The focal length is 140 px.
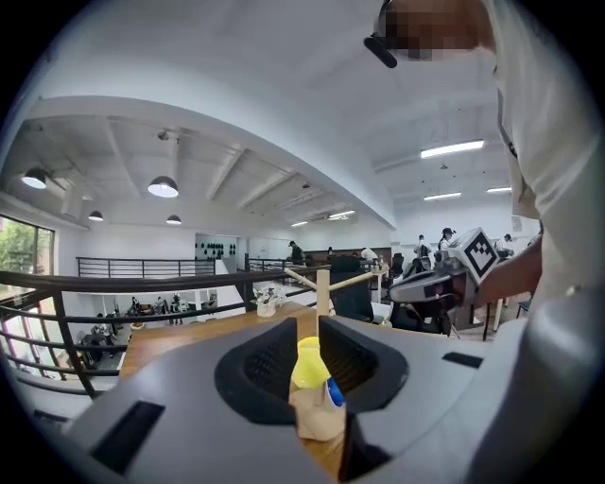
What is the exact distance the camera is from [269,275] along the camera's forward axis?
3.741 feet

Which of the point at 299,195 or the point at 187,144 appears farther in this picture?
the point at 299,195

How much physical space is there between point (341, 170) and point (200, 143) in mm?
3408

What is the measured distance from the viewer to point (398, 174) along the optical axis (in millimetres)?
3488

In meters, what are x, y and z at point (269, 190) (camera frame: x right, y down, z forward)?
(-1.240, -1.933, 4.958)

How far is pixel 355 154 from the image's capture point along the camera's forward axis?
265.9cm

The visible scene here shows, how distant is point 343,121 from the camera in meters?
2.167

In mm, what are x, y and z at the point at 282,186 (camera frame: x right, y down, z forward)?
(-747, -1958, 4700)

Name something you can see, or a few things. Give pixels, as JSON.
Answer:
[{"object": "yellow cup", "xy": [309, 363]}]

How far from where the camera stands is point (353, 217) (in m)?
6.093

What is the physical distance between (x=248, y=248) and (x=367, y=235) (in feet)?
18.287

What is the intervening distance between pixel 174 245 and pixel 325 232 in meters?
6.569

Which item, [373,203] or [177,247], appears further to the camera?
[177,247]

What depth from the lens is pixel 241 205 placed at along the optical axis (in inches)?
243.59

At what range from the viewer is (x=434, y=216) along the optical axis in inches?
166.00

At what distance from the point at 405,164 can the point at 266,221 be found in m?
6.152

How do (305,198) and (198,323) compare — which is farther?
(305,198)

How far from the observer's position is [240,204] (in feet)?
20.503
